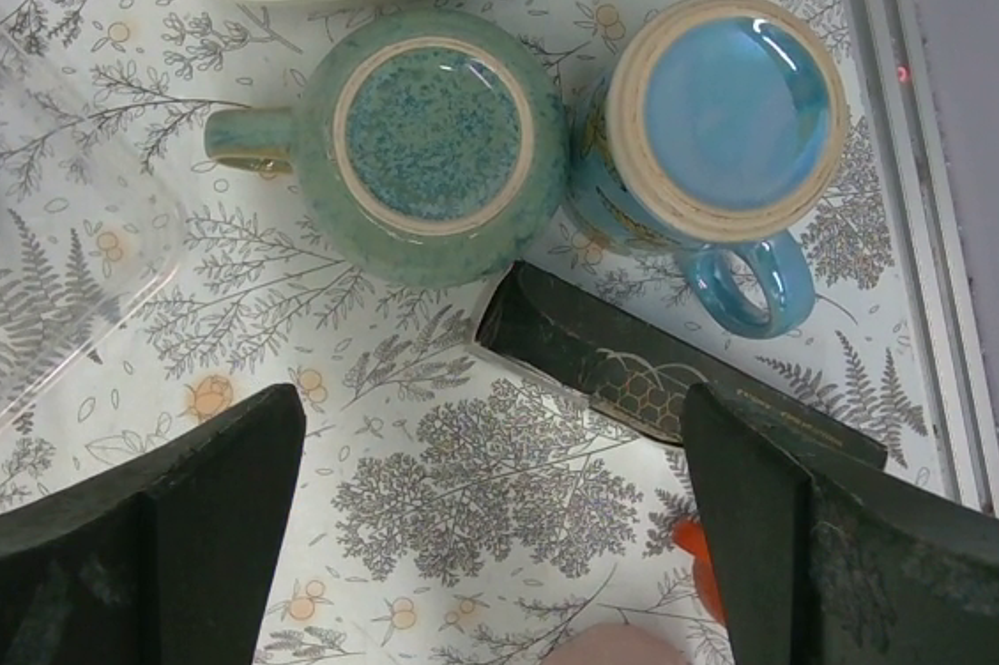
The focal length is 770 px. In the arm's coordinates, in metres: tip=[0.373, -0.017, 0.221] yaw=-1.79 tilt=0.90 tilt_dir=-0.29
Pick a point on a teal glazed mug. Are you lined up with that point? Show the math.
Teal glazed mug: at (709, 133)
Where the gripper would land if it went straight down: (457, 357)
Gap right in the image ≈ 0.080 m
Gap up in the image ≈ 0.077 m
Image right, in the arm's axes = (cos(yaw), sin(yaw)) = (cos(-1.79), sin(-1.79)) = (-0.217, -0.976)
Image up, in the arm's axes = (-sin(yaw), cos(yaw)) = (0.976, -0.217)
Move = gap right × image right + gap up × image up = 0.080 × (-0.217, -0.976) + 0.077 × (0.976, -0.217) = (0.058, -0.095) m
New position = tip + move = (0.373, -0.017) + (0.058, -0.095) = (0.431, -0.112) m
Distance to move = √(0.058² + (-0.095)²) = 0.111 m
Lined up (within 0.02 m)? 0.111 ≥ 0.02, so no
